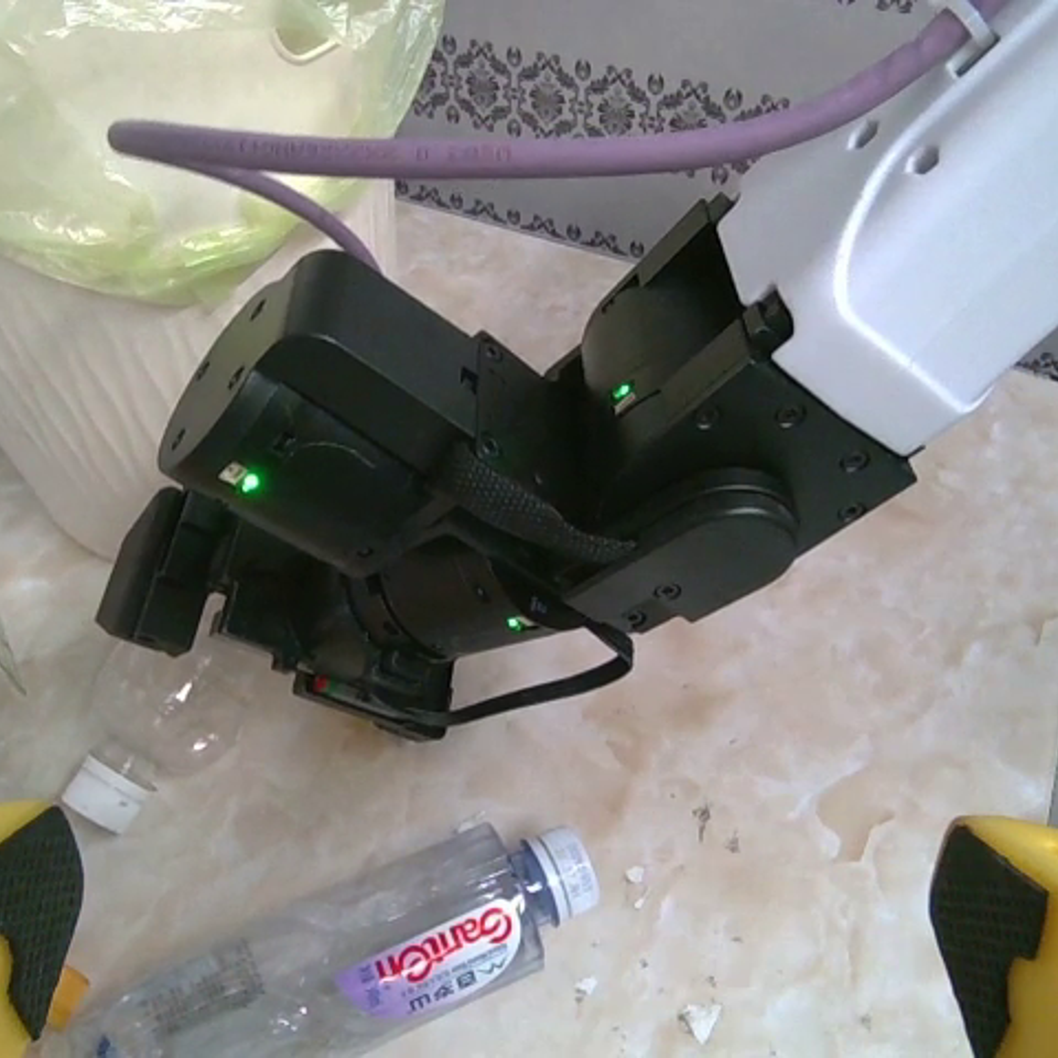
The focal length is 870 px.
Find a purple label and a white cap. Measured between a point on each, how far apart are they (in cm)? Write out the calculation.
Purple label: at (446, 964), depth ≈ 28.8 cm
White cap: at (571, 882), depth ≈ 31.4 cm
Difference across the image ≈ 4.7 cm
Depth difference = 31.4 - 28.8 = 2.6 cm
Total distance = √(difference across the image² + depth difference²) = √(4.7² + 2.6²) = 5.4 cm
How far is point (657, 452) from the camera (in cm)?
19.3
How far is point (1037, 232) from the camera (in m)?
0.16
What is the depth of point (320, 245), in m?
0.36
